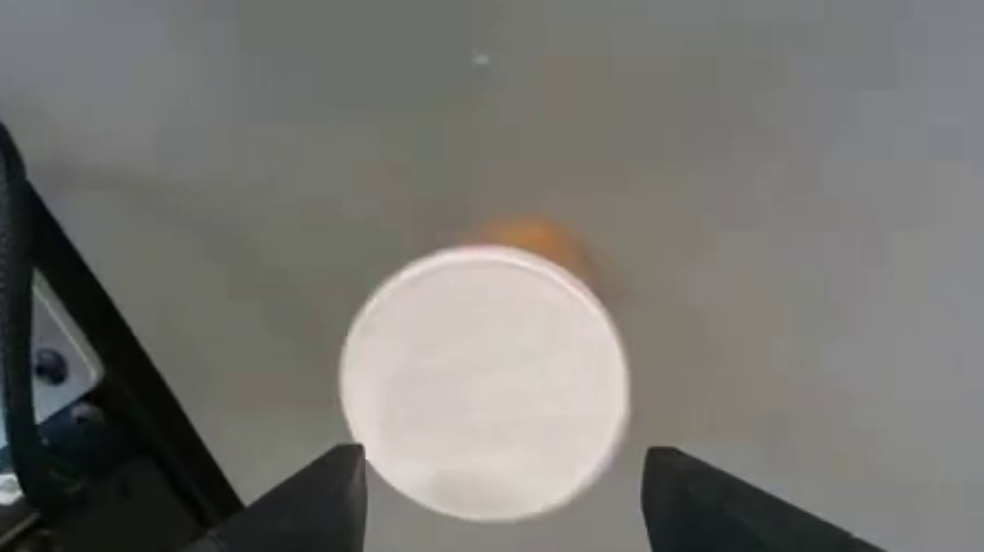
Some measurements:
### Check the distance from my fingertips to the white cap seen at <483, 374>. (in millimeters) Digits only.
16

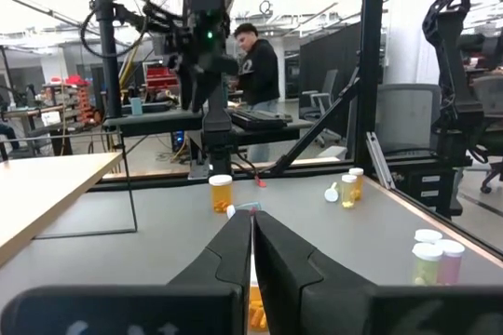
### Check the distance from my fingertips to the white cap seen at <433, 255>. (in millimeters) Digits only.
314

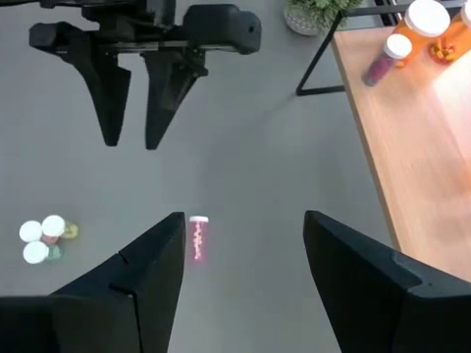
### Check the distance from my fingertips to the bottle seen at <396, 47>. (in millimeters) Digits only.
324

